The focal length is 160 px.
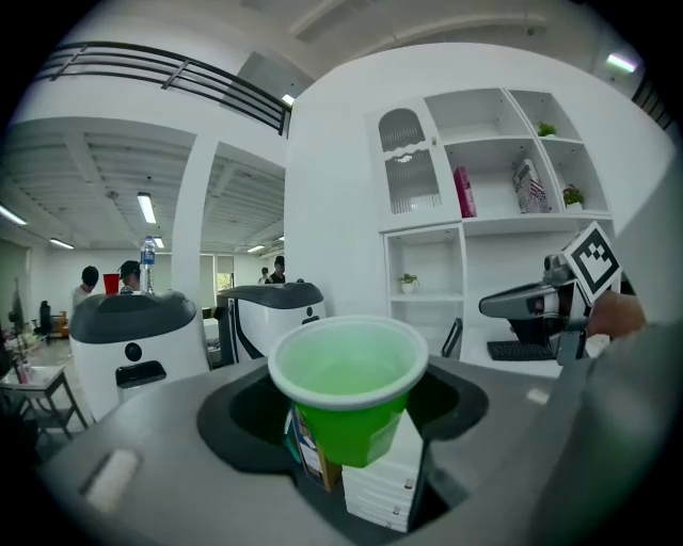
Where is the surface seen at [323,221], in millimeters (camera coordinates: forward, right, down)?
(1199, -150, -410)

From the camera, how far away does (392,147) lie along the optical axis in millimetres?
544

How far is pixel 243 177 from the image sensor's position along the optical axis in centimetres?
178.4

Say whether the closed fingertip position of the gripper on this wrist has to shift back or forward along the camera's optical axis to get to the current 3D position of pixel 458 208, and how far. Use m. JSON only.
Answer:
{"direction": "forward", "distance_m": 0.327}

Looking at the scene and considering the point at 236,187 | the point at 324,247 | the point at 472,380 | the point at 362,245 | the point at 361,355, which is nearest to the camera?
the point at 472,380

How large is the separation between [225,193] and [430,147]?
2.763m

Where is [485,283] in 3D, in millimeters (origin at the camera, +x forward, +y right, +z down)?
(602, 652, 40)

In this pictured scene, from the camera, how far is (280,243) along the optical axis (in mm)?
4051

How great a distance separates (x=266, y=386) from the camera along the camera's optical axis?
0.073 metres

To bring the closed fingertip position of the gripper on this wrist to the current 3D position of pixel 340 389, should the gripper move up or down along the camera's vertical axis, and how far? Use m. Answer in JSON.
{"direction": "down", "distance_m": 0.029}

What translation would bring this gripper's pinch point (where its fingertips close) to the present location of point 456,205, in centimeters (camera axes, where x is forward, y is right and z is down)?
(33.0, 36.0, -28.0)

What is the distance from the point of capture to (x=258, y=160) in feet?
4.395

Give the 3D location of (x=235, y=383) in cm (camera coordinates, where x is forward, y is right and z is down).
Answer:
(6.0, -5.2, 5.3)

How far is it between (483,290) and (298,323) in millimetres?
913

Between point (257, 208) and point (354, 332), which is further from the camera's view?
point (257, 208)

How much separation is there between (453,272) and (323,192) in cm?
106.5

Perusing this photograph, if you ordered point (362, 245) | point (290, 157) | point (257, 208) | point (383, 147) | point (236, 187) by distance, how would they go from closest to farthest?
1. point (383, 147)
2. point (362, 245)
3. point (290, 157)
4. point (236, 187)
5. point (257, 208)

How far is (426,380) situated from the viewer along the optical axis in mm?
75

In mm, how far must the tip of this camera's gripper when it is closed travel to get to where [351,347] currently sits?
2

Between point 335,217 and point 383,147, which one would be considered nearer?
point 383,147

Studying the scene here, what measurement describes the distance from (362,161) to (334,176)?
250mm

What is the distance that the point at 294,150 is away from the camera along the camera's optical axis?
4.750 ft

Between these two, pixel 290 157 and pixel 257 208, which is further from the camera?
pixel 257 208

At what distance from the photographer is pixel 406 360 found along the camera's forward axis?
3.56 inches

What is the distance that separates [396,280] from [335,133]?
4.354ft

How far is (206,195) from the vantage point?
1.858 m

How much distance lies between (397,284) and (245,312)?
2.411 ft
